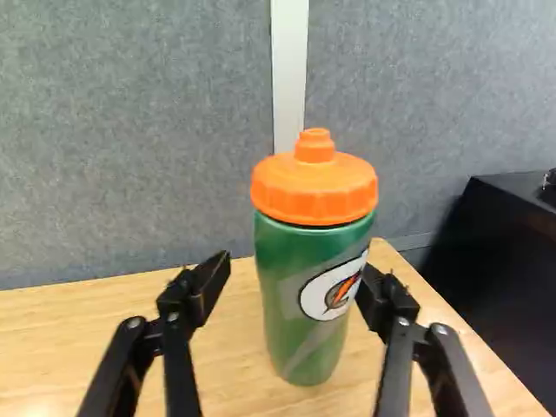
the orange lid at (314, 191) depth value ... 9.0 cm
direct distance the point at (245, 353)–the point at (469, 45) ... 48.3 cm
the green bottle at (301, 338) depth estimate ... 14.4 cm
